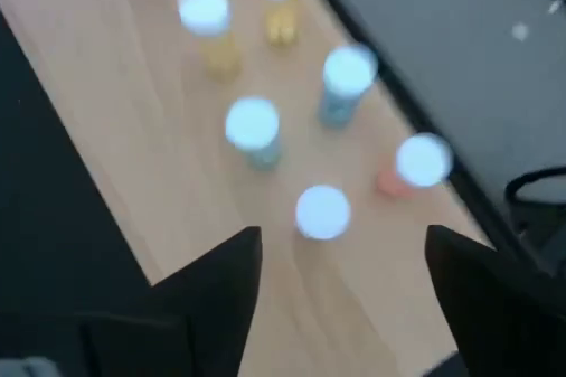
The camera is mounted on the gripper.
Check whether the width of the white-capped bottle at (323, 211) is under 6 centimeters. Return a boolean.
Answer: True
I want to know how far the white-capped bottle at (323, 211) is from the camera. Answer in centimeters. Leave out the unit.
Answer: 17.6
